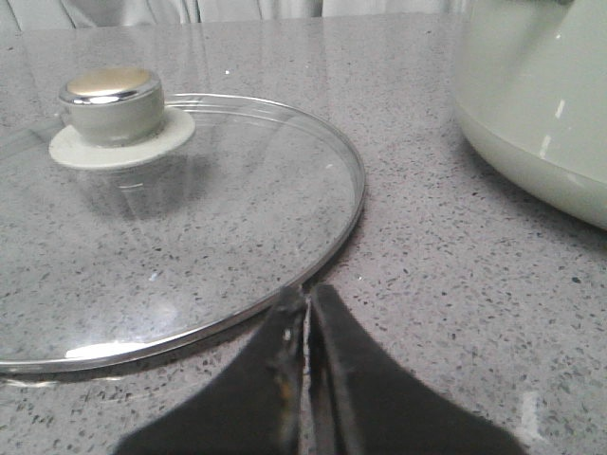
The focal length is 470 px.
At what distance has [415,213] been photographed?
0.765 feet

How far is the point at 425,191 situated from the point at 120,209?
161 millimetres

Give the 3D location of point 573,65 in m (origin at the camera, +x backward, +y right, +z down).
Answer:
(-0.171, 0.098, -0.052)

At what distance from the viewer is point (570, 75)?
173 millimetres

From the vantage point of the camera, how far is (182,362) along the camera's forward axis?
0.17 metres

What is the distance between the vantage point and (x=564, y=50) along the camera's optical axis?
172 millimetres

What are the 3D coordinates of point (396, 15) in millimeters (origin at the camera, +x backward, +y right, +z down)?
(-587, 115, -240)

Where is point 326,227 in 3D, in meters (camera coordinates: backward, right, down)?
(-0.227, 0.011, 0.009)

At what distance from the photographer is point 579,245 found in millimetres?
207

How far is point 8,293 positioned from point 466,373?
18.4 cm

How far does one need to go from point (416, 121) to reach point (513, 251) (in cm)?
14.3

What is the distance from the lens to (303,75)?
41.8 cm

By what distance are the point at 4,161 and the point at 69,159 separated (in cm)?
11.2

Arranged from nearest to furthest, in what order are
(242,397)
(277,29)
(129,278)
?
(242,397), (129,278), (277,29)

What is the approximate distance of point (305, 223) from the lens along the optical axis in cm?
23.0

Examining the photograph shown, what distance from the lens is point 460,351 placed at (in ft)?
0.54

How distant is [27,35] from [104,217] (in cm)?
47.0

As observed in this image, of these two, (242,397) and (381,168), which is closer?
(242,397)

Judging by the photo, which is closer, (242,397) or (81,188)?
(242,397)

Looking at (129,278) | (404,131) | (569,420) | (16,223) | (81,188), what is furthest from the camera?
(404,131)

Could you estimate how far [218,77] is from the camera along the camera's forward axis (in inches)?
16.65

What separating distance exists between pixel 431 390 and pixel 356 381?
0.01 metres

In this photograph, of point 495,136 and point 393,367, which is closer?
point 393,367
